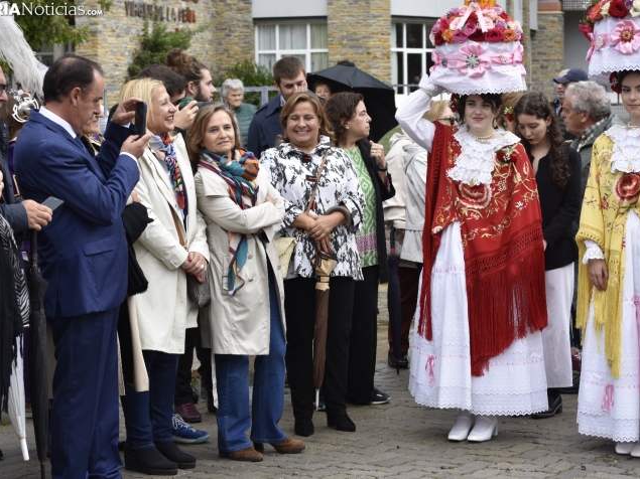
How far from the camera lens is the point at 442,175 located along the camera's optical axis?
22.1 ft

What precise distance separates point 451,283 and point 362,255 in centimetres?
106

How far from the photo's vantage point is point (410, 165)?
27.9 feet

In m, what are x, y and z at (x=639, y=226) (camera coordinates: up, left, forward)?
(0.07, -1.84, 6.23)

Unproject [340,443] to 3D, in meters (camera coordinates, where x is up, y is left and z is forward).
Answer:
(-1.25, -0.12, 6.64)

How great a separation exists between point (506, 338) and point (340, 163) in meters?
1.52

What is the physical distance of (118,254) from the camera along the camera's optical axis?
17.1 feet

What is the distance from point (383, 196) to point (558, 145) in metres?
1.27

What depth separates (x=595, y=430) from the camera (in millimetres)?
6332

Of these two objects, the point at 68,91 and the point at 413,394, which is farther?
the point at 413,394

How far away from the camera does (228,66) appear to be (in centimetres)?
3389

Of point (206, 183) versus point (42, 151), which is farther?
point (206, 183)

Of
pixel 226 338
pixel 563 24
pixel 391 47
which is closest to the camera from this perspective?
pixel 226 338

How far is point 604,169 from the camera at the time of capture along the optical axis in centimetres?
637

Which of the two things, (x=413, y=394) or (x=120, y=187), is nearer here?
(x=120, y=187)

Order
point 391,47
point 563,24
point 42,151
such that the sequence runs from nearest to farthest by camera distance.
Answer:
point 42,151, point 391,47, point 563,24

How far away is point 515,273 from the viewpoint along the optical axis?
6670mm

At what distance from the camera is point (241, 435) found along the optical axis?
6.25m

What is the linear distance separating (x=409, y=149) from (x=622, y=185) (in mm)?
2597

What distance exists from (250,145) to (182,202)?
238 centimetres

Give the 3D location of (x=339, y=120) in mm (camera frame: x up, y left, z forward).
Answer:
(817, -131, 7417)

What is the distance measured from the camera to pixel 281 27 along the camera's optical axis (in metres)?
34.4

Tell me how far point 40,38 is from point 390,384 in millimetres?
9744
